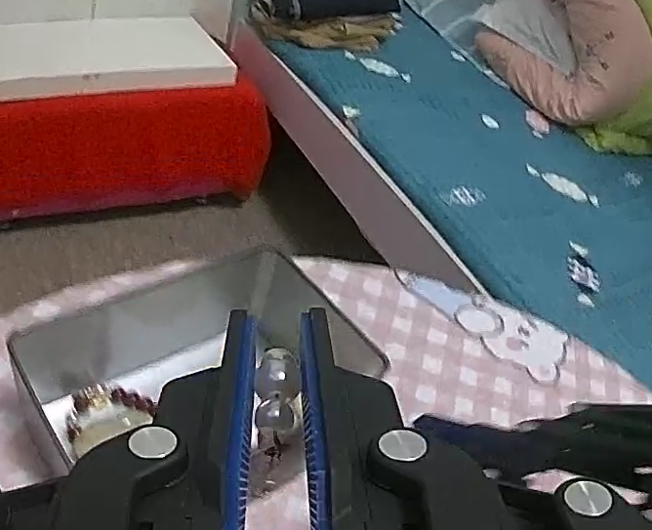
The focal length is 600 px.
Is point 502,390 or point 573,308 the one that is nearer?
point 502,390

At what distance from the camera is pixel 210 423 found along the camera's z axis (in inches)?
3.59

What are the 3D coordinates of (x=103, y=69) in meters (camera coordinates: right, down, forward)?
(-0.464, -0.400, 1.153)

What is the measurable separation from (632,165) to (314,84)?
82.6 centimetres

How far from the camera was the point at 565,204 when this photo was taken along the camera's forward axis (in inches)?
44.76

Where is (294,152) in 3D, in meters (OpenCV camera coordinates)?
(-0.092, -0.329, 1.752)

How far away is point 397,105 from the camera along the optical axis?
49.74 inches

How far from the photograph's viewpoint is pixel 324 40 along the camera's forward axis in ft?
4.481

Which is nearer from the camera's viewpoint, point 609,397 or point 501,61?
point 609,397

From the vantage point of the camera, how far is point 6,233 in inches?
49.99

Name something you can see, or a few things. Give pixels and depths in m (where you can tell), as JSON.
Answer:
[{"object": "metal tin", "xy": [124, 334], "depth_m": 0.278}, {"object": "beaded bracelet", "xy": [109, 412]}]

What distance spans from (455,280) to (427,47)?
0.860m

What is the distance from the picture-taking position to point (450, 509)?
2.85 inches

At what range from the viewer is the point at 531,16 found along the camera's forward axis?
144.6 cm

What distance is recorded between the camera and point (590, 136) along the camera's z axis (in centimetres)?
139.2

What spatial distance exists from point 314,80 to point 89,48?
514 mm

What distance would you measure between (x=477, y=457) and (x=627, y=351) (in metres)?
0.760
